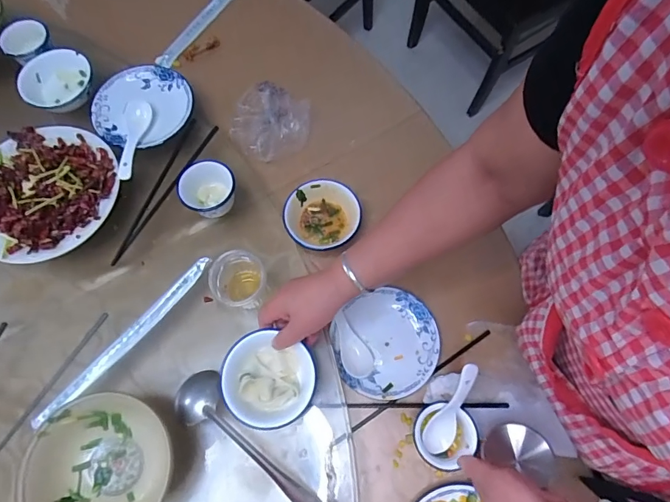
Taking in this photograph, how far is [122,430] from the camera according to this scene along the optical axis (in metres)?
0.518

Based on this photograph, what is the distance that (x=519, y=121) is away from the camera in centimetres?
33.2

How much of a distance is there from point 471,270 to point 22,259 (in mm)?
631

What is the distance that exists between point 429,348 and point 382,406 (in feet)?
0.336

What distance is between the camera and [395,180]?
27.28 inches

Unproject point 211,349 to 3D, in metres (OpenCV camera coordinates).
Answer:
(-0.178, 0.142, 0.614)

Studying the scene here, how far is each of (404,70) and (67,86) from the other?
1.525 meters

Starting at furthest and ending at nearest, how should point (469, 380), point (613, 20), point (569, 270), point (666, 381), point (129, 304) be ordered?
point (129, 304) > point (469, 380) > point (569, 270) > point (666, 381) > point (613, 20)

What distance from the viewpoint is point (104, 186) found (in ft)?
2.041

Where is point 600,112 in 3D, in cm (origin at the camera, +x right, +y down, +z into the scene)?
(14.9, -7.8, 23.9)

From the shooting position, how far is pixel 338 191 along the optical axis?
2.132 ft

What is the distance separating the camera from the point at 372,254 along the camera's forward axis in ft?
1.527

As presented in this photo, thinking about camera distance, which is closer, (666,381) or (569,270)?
(666,381)

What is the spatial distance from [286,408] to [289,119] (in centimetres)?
45.7

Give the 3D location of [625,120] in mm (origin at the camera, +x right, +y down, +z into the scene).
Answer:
(158, -71, 232)

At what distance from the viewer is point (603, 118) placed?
0.790 feet

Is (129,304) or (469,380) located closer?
(469,380)

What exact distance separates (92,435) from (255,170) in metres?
0.428

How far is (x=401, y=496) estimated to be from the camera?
54.4cm

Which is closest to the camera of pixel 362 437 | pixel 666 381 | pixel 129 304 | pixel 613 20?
pixel 613 20

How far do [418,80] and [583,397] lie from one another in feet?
5.893

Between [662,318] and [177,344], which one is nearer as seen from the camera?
[662,318]

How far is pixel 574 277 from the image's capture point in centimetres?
28.2
